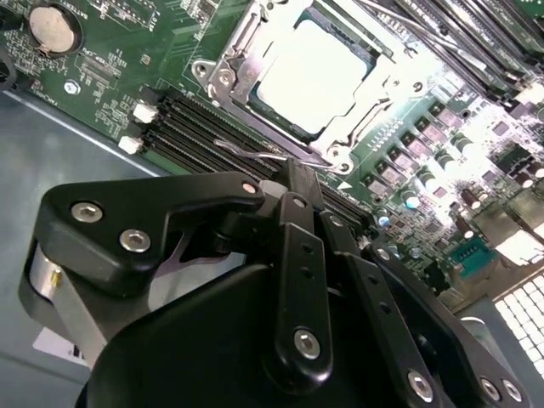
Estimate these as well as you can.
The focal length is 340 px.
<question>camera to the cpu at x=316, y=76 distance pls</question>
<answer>16.2 centimeters.</answer>
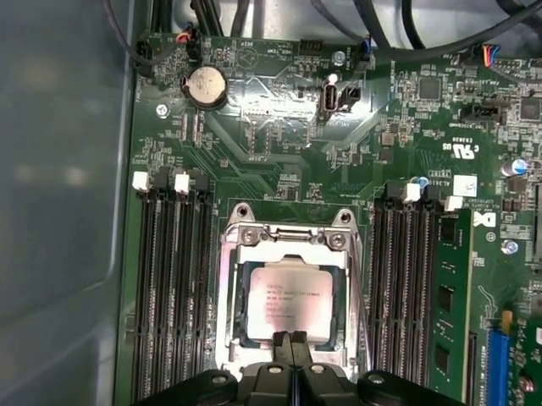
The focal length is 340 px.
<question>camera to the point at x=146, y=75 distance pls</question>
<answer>18.2 centimeters.</answer>
